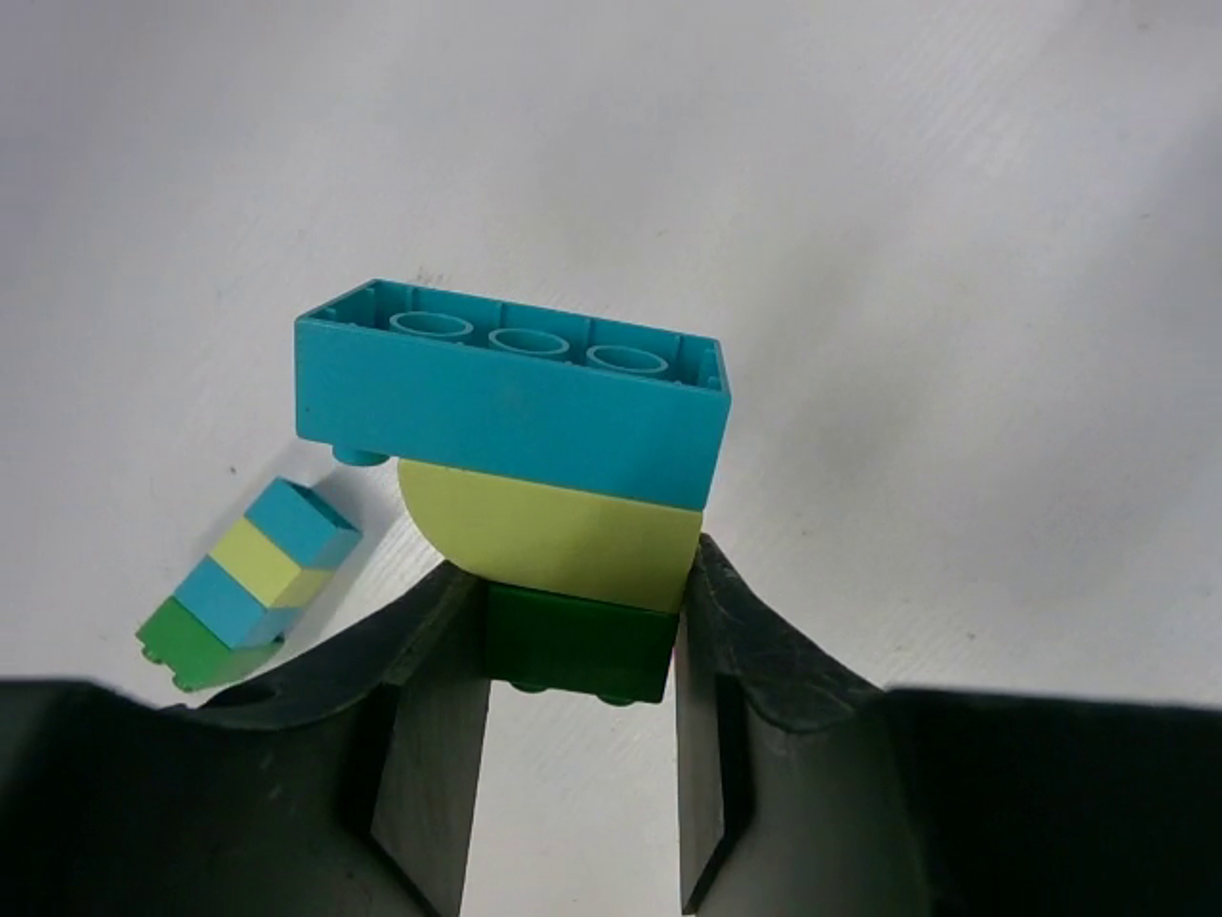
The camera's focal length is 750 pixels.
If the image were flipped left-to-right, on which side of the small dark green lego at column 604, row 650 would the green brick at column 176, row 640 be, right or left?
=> right
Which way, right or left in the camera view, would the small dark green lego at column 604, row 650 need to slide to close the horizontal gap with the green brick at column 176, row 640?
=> left
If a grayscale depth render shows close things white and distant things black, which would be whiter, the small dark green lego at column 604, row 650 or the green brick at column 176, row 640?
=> the small dark green lego
